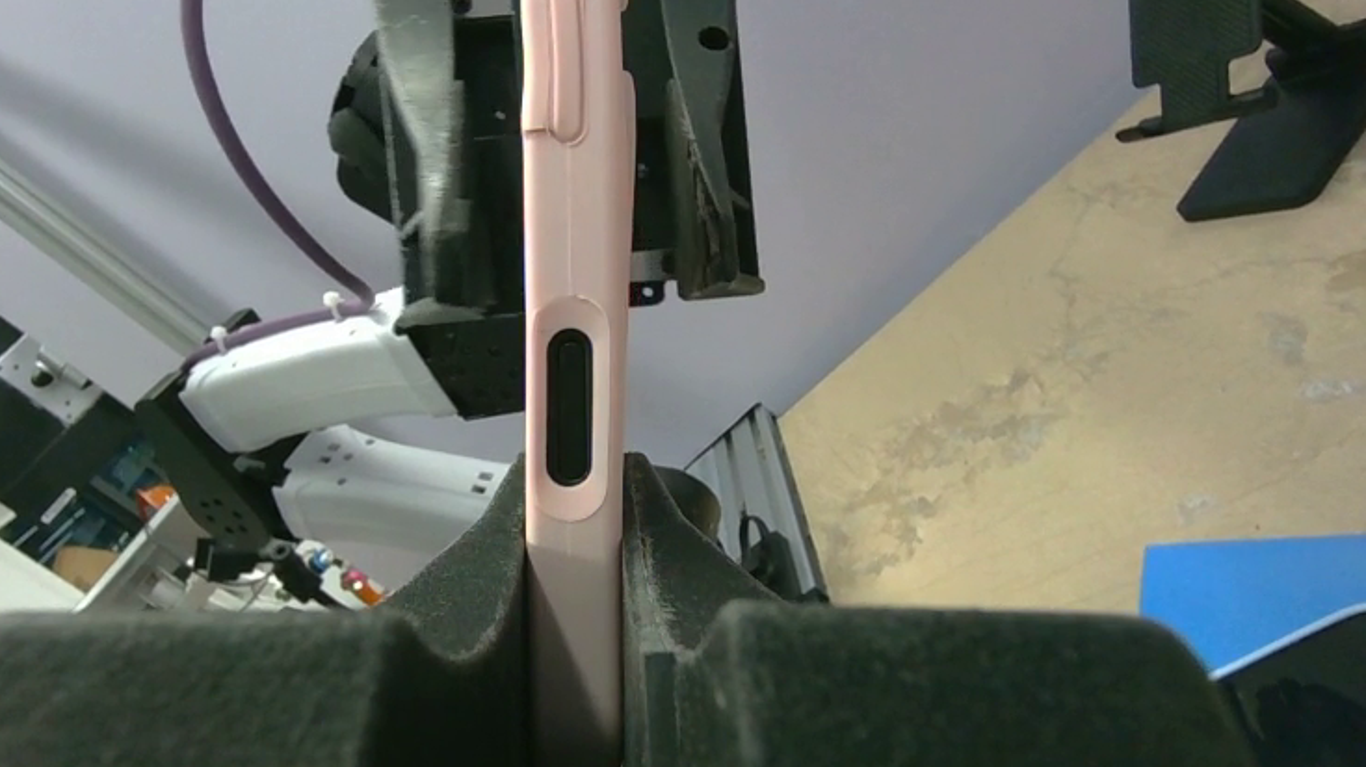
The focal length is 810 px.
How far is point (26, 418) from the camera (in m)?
1.046
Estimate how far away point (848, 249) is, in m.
0.678
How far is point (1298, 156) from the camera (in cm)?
41.3
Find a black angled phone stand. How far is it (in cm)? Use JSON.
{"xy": [1210, 10], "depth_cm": 39.9}
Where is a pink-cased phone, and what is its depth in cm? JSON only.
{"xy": [564, 88], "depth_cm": 9.2}
